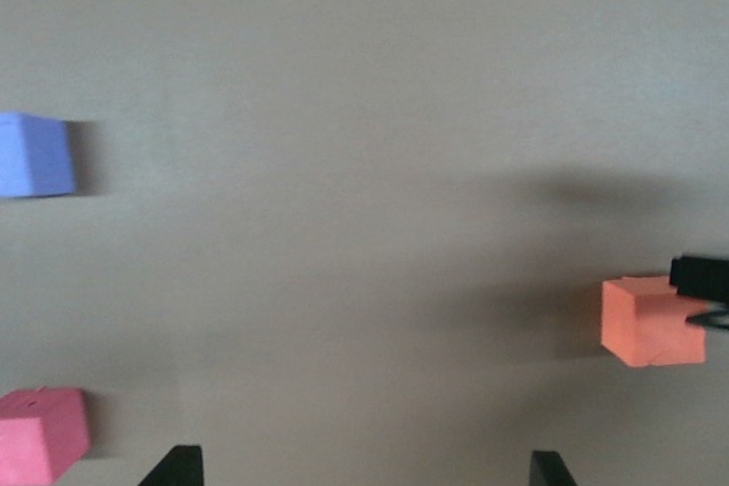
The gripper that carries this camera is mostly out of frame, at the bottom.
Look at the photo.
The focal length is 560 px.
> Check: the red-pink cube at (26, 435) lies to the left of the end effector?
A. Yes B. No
A
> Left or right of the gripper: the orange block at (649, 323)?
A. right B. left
A
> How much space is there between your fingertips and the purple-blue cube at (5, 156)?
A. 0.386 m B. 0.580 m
A
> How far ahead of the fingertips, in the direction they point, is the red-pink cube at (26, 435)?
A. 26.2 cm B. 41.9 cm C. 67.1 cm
A
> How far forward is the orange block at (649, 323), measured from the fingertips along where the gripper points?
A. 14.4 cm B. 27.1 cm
B
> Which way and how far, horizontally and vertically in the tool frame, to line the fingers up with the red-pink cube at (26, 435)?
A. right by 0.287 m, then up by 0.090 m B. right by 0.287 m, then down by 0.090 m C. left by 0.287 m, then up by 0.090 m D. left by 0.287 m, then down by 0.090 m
D
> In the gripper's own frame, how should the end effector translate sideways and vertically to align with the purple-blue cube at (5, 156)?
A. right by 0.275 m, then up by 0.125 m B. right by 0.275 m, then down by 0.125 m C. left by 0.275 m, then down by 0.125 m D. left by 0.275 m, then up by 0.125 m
D
